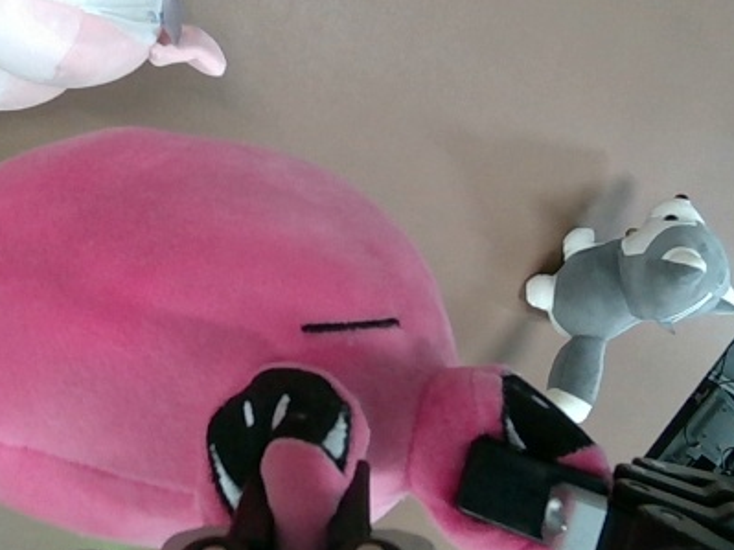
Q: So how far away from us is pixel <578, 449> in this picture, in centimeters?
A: 20.7
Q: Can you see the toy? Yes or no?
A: yes
